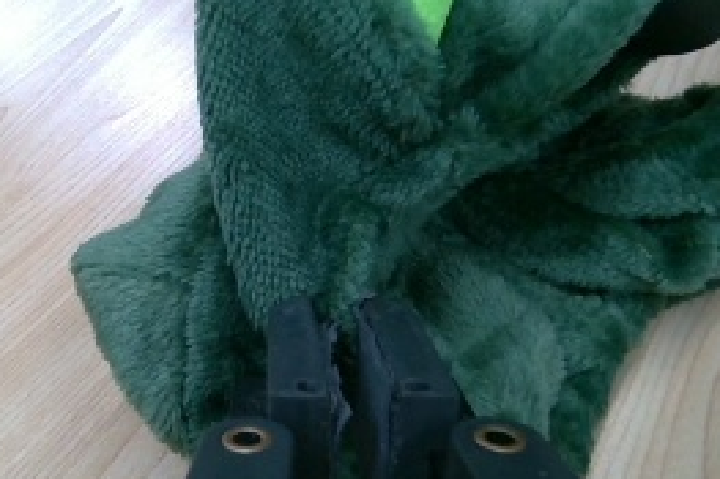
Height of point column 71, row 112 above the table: 0 in
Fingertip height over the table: 2 in
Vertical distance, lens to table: 6 in
